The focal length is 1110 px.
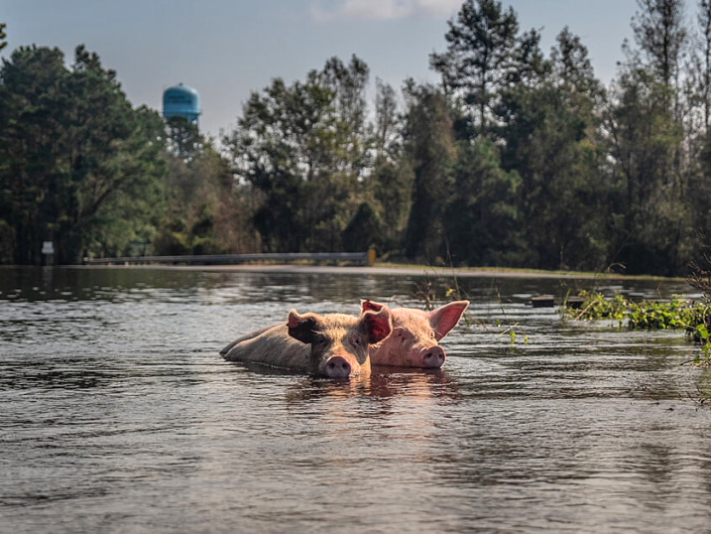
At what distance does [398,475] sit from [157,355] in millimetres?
9587

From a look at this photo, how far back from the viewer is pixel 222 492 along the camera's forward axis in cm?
712

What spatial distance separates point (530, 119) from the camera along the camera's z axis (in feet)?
248

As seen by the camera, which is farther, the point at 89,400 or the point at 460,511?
the point at 89,400

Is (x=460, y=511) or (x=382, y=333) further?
(x=382, y=333)

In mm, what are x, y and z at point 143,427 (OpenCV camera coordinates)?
(-1881, 1420, 9886)

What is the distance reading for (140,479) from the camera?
7.54 meters

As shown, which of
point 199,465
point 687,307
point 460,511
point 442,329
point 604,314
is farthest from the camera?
point 604,314

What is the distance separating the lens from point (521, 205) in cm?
7105

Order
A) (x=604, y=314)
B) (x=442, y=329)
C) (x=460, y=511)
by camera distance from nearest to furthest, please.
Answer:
(x=460, y=511) → (x=442, y=329) → (x=604, y=314)

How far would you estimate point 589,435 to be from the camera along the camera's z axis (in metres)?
9.40

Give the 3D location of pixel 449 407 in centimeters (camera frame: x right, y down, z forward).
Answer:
(94, 140, 1111)

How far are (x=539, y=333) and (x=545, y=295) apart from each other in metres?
16.1

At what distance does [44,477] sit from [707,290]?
852 cm

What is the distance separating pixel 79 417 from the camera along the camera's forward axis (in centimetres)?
1048

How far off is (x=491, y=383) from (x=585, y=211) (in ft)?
179

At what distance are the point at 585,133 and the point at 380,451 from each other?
2598 inches

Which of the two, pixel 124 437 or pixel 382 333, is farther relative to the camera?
pixel 382 333

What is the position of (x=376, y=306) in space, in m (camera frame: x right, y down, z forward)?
(0.27, 0.52, 14.66)

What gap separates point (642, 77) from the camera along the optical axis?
64.2 meters

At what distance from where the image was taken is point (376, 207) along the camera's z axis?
78.3m

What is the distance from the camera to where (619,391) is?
40.4 ft

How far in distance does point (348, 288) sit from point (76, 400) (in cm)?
2878
